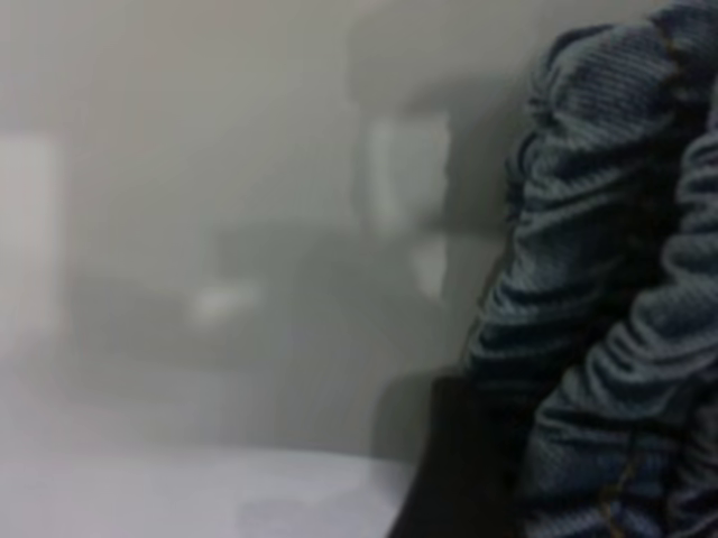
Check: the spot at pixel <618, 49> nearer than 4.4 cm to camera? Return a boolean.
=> false
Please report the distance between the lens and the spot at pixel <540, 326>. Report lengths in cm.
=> About 11.4 cm from the camera.
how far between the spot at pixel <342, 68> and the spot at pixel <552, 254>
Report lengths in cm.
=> Roughly 4.5 cm in a straight line.
